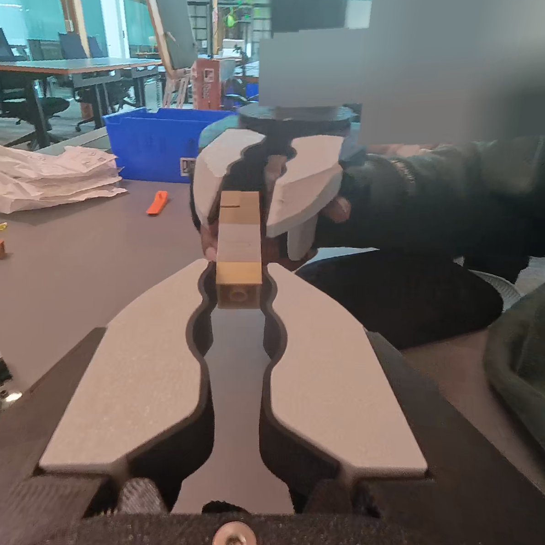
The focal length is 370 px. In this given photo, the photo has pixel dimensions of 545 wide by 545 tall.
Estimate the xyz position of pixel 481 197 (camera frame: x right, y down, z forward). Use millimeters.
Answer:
(188, -66, 363)

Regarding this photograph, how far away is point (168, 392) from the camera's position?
73 millimetres

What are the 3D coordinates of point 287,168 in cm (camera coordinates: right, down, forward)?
(0.5, -4.8, 17.7)

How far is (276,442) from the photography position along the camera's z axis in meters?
0.069

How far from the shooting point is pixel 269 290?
11.4 cm

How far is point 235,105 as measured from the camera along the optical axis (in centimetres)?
112.0

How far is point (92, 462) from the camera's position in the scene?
0.058 meters

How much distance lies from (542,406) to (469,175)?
8.40 inches

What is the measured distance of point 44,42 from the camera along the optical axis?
4909mm

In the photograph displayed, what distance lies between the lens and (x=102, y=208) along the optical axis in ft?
1.669

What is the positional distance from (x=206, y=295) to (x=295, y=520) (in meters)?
0.073

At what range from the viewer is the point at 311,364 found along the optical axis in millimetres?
84

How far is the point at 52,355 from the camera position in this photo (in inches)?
10.04

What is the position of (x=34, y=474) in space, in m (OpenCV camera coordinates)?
(-0.040, 0.034, 0.056)

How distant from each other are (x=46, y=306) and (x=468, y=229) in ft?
1.297

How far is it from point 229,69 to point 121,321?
3.943ft
